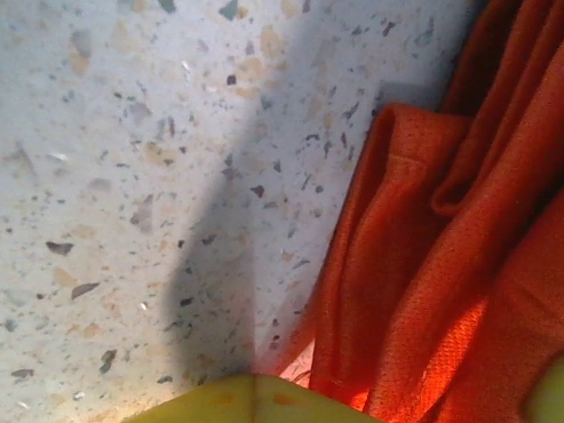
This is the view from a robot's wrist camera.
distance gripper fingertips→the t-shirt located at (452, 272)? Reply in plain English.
The t-shirt located at (452, 272) lies roughly 1.9 inches from the fingertips.
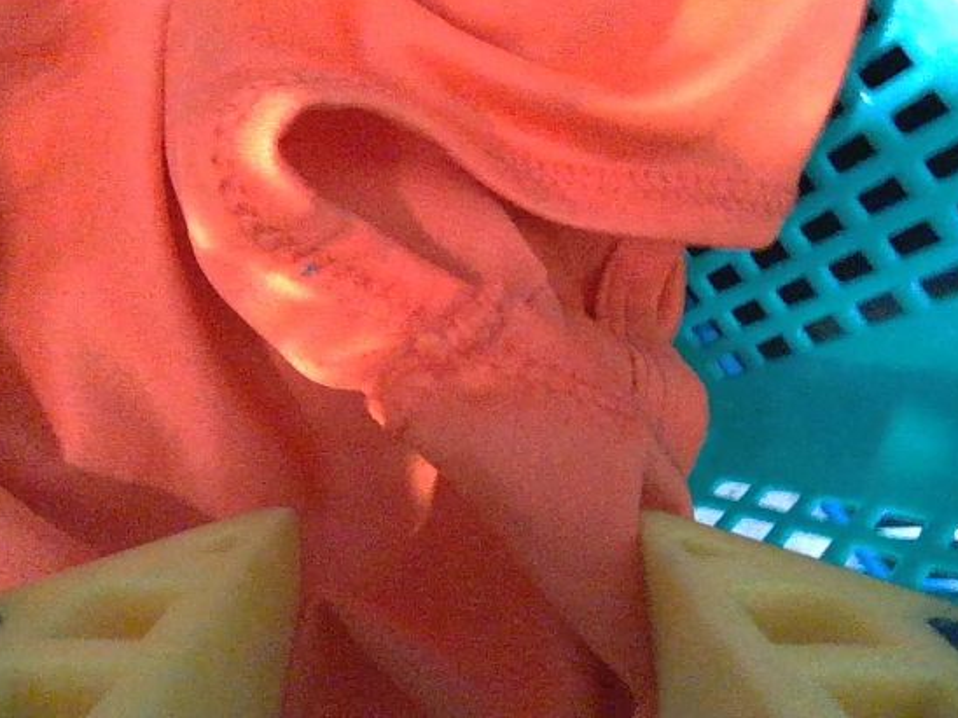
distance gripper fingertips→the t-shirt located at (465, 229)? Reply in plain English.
The t-shirt located at (465, 229) lies roughly 1.8 inches from the fingertips.
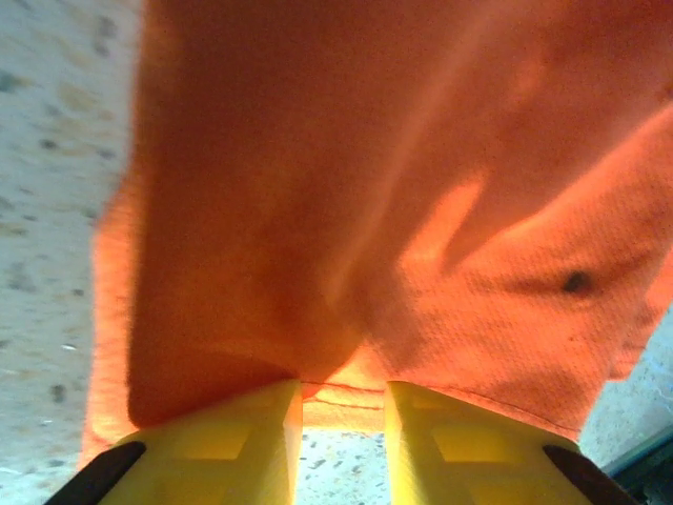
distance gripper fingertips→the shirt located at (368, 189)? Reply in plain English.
The shirt located at (368, 189) lies roughly 1.9 inches from the fingertips.
